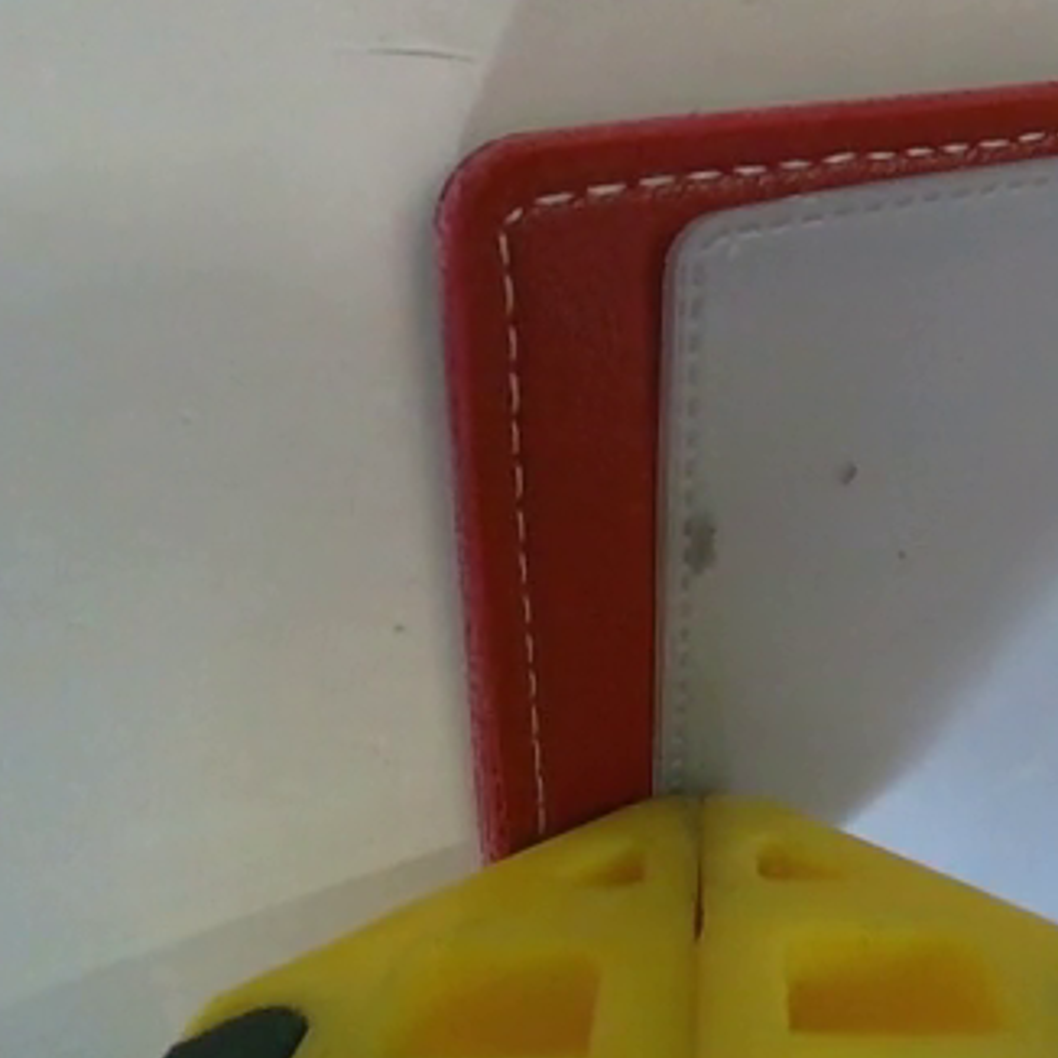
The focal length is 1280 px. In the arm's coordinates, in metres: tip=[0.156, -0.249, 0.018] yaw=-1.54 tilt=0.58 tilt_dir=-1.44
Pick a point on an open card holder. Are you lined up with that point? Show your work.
Open card holder: pixel (566, 459)
Where the gripper would land: (678, 841)
Gap right in the picture ≈ -0.008 m
Gap up in the picture ≈ 0.035 m
Picture right, in the arm's axes = (cos(yaw), sin(yaw)) = (cos(-1.54), sin(-1.54)) = (0.031, -1.000)
Picture up, in the arm's axes = (-sin(yaw), cos(yaw)) = (1.000, 0.031)
Move = gap right × picture right + gap up × picture up = -0.008 × (0.031, -1.000) + 0.035 × (1.000, 0.031) = (0.035, 0.009) m
New position = tip + move = (0.156, -0.249) + (0.035, 0.009) = (0.191, -0.240) m
Length of the move = √(0.035² + 0.009²) = 0.036 m
Lined up (within 0.02 m)? 0.036 ≥ 0.02, so no
